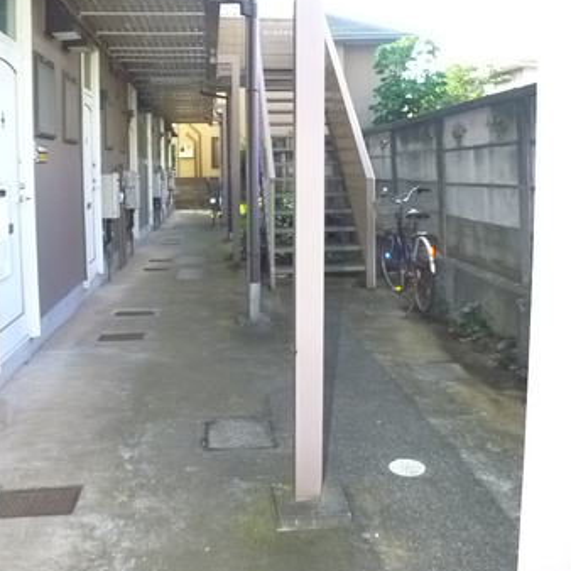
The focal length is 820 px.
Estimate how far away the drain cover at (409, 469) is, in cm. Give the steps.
Edge pixels: (388, 467), (425, 467)
Physical size ≈ 15.7 cm
Size in the image = 425 - 388 = 37 px
Distance from the camera = focal length × physical size / size in the image = 820 × 15.7 / 37 = 347.9 cm
